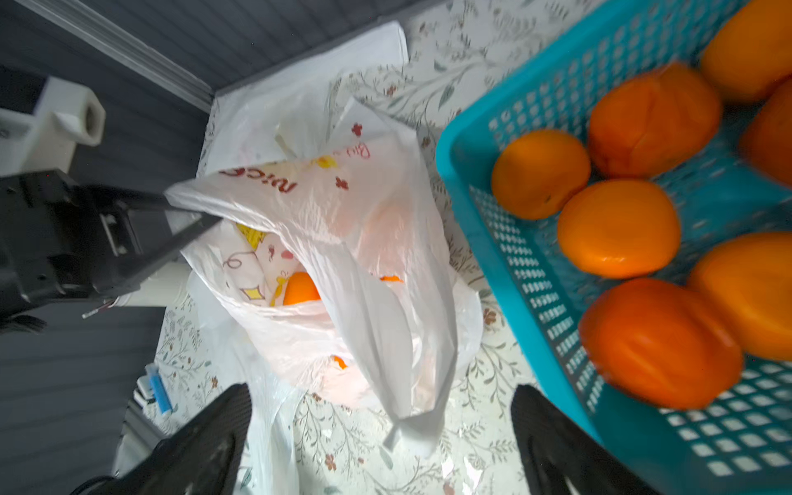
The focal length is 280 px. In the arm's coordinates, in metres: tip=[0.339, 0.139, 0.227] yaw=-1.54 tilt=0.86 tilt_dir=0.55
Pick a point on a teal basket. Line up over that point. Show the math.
Teal basket: pixel (653, 31)
Spot straight below the gripper: (496, 349)
Gap right in the picture ≈ 0.136 m
Gap up in the picture ≈ 0.208 m
Picture right, in the arm's axes = (cos(yaw), sin(yaw)) = (cos(-1.54), sin(-1.54)) = (0.031, -1.000)
Picture up, in the arm's axes = (-sin(yaw), cos(yaw)) = (1.000, 0.031)
Move = gap right · picture right + gap up · picture up = 0.136 · (0.031, -1.000) + 0.208 · (1.000, 0.031) = (0.212, -0.130) m
Target = tip + move = (0.339, 0.139) + (0.212, -0.130) = (0.551, 0.009) m
Distance to move = √(0.212² + (-0.130)²) = 0.249 m
Already lined up (within 0.02 m)? 0.249 ≥ 0.02, so no
